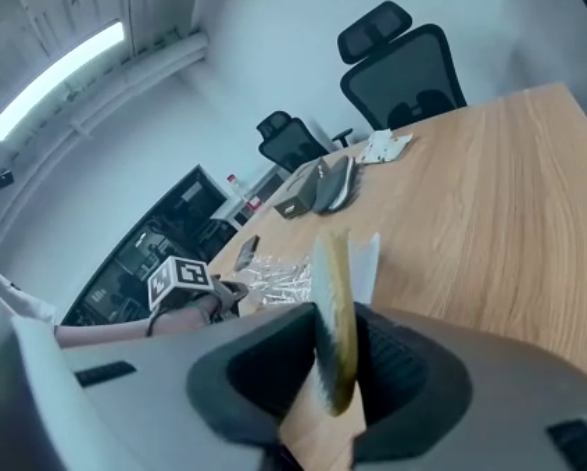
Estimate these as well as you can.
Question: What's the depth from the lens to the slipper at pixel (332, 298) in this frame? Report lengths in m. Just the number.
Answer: 0.09

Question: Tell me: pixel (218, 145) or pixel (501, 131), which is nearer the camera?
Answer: pixel (501, 131)

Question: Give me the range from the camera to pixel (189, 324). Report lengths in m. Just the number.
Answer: 0.29

